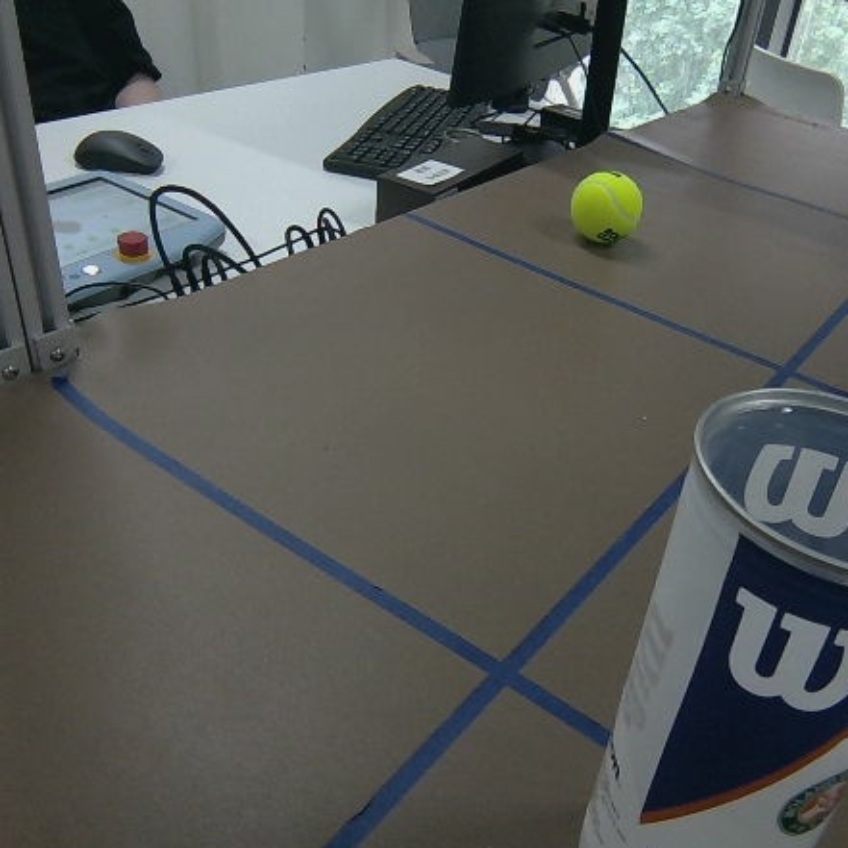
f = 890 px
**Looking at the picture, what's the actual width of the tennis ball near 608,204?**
The tennis ball near 608,204: about 66 mm.

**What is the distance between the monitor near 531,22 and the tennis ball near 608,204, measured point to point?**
roughly 465 mm

